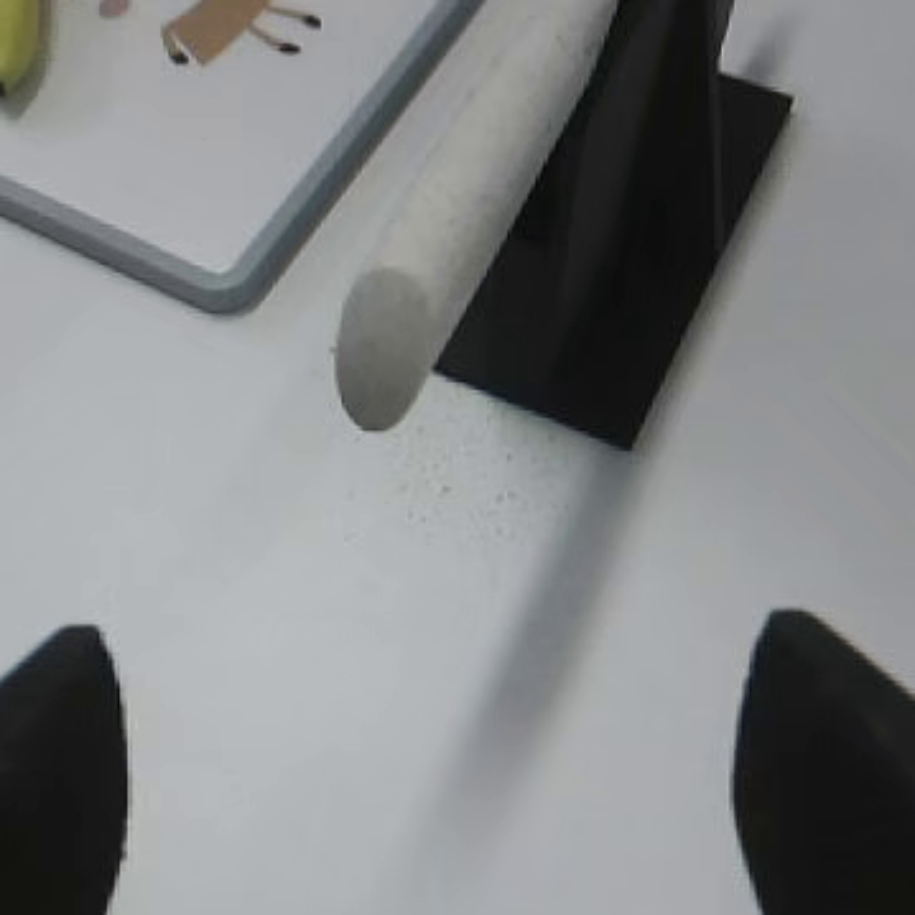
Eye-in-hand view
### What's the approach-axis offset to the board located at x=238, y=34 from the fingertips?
Around 14.9 inches forward.

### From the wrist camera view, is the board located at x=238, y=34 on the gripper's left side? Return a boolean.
True

